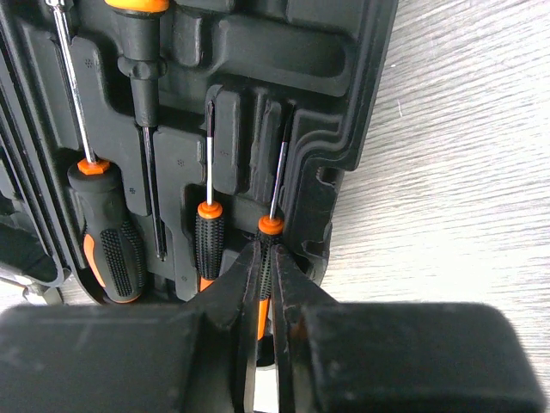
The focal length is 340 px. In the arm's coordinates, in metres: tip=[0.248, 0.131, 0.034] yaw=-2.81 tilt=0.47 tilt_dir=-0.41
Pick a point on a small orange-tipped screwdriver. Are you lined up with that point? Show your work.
Small orange-tipped screwdriver: pixel (209, 228)
Where the gripper would land: (265, 250)
Gap right in the image ≈ -0.028 m
Gap up in the image ≈ 0.005 m
Image right, in the arm's axes = (cos(yaw), sin(yaw)) = (cos(-2.81), sin(-2.81)) = (-0.946, -0.326)
Image up, in the arm's axes = (-sin(yaw), cos(yaw)) = (0.326, -0.946)
Move = gap right × image right + gap up × image up = -0.028 × (-0.946, -0.326) + 0.005 × (0.326, -0.946) = (0.028, 0.004) m
Goal = tip + move = (0.248, 0.131) + (0.028, 0.004) = (0.276, 0.135) m
Distance to move = √(0.028² + 0.004²) = 0.028 m
Lined up (within 0.02 m)? 0.028 ≥ 0.02, so no
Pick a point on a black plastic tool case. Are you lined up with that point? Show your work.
Black plastic tool case: pixel (259, 56)
Where the gripper would land: (265, 250)
Gap right in the image ≈ -0.005 m
Gap up in the image ≈ 0.078 m
Image right, in the arm's axes = (cos(yaw), sin(yaw)) = (cos(-2.81), sin(-2.81)) = (-0.946, -0.326)
Image up, in the arm's axes = (-sin(yaw), cos(yaw)) = (0.326, -0.946)
Move = gap right × image right + gap up × image up = -0.005 × (-0.946, -0.326) + 0.078 × (0.326, -0.946) = (0.030, -0.072) m
Goal = tip + move = (0.248, 0.131) + (0.030, -0.072) = (0.278, 0.059) m
Distance to move = √(0.030² + (-0.072)²) = 0.078 m
Lined up (within 0.02 m)? 0.078 ≥ 0.02, so no
